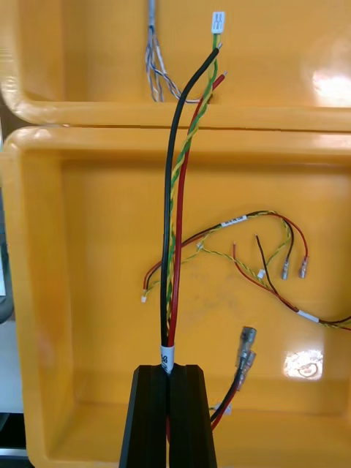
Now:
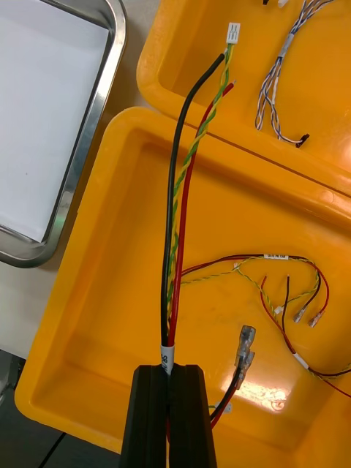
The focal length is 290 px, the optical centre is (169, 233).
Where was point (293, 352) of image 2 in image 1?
[296, 310]
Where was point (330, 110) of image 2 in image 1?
[223, 55]
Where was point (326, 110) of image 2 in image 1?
[219, 57]
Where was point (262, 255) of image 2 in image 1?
[220, 224]
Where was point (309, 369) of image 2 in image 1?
[321, 322]
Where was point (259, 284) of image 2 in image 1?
[230, 255]
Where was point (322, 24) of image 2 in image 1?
out of view
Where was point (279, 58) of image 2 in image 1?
[150, 28]
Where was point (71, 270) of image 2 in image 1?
[27, 311]
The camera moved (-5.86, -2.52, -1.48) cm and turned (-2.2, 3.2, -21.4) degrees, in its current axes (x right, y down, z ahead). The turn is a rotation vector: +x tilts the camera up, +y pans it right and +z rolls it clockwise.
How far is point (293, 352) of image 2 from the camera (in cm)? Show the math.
Same point in image 1: (296, 310)
Lens distortion: small
Without the rotation = (296, 310) rotated by (2.2, -3.2, 21.4) degrees = (243, 334)
Parallax in x = 243 − 293 = -50 px
Pixels from centre = 243 − 169 = 74 px
Depth = (focal length × move right − pixels from centre × move ahead) / parallax = (290 × (-5.86) − 74 × (-1.48)) / (-50) = (-1699.4 − (-109.52)) / (-50) = -1589.88 / (-50) = 31.8 cm
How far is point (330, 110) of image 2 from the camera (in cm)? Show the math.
Same point in image 1: (223, 55)
Lens distortion: small
Without the rotation = (223, 55) rotated by (2.2, -3.2, 21.4) degrees = (271, 72)
Parallax in x = 271 − 330 = -59 px
Pixels from centre = 271 − 169 = 102 px
Depth = (focal length × move right − pixels from centre × move ahead) / parallax = (290 × (-5.86) − 102 × (-1.48)) / (-59) = (-1699.4 − (-150.96)) / (-59) = -1548.44 / (-59) = 26.2 cm
